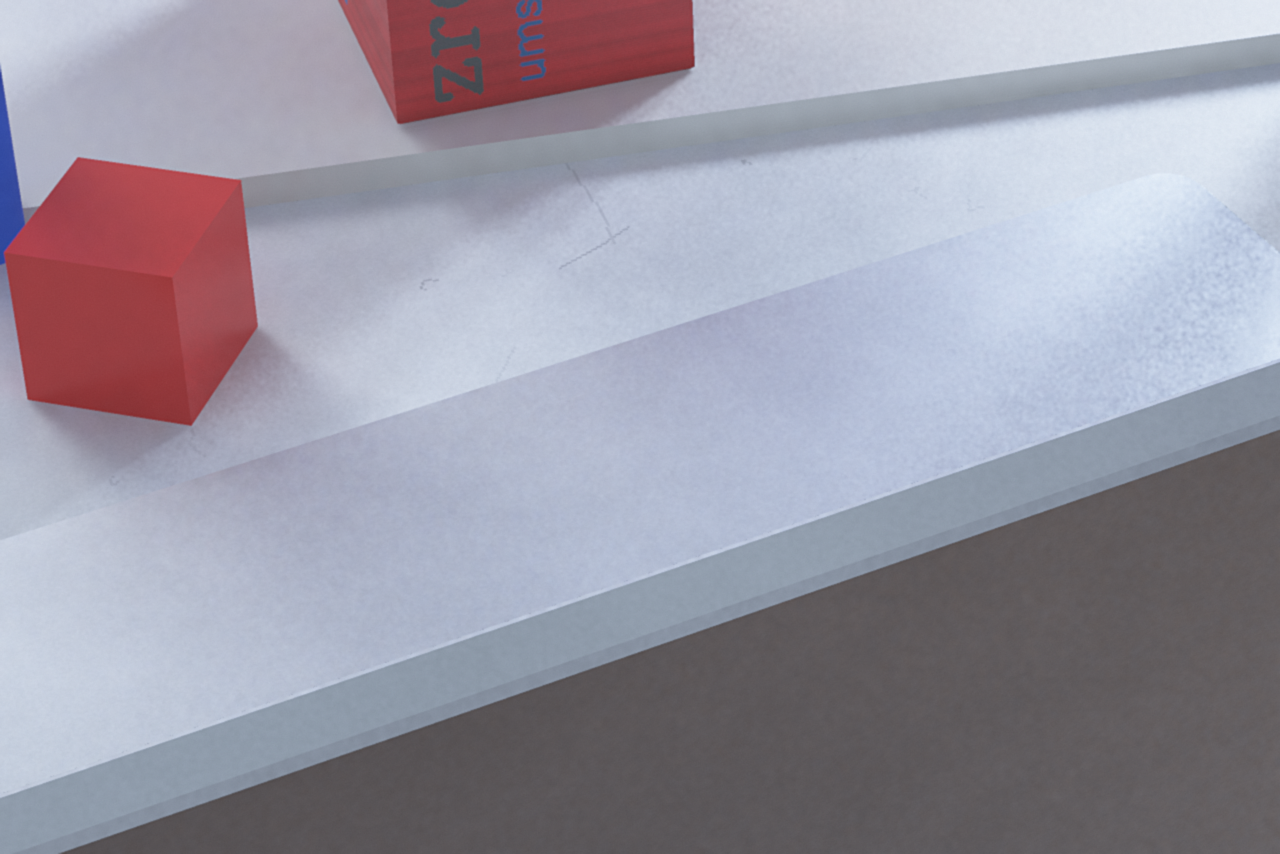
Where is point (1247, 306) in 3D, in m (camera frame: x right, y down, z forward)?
(0.118, -0.023, 0.788)

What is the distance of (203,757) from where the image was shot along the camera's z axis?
1.245 ft

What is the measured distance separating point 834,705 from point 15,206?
447 mm

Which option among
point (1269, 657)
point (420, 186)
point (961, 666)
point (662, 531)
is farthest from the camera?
point (420, 186)

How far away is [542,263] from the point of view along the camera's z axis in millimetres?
832

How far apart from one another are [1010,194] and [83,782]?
49.3 centimetres

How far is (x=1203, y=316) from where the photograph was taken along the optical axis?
78.6 cm

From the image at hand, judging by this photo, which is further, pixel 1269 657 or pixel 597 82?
pixel 597 82

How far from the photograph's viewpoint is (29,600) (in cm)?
73.0

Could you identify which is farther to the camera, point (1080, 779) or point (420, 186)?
point (420, 186)

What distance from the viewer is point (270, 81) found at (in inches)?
34.60

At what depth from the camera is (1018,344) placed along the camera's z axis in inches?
30.76

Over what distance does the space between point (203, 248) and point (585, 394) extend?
79 mm

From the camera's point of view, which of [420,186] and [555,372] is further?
[420,186]

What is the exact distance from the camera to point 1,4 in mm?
910

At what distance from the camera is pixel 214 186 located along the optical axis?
31.31 inches

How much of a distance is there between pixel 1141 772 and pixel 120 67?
18.32 inches

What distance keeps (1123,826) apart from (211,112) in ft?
1.420

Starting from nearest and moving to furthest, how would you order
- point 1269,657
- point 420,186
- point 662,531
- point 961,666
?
point 961,666
point 1269,657
point 662,531
point 420,186

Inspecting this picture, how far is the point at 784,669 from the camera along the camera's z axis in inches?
16.12

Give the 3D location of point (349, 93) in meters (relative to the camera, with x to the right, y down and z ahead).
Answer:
(-0.062, -0.072, 0.874)

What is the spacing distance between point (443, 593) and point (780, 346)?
0.096 meters

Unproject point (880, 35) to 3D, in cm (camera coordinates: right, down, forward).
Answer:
(5.2, -8.5, 88.4)
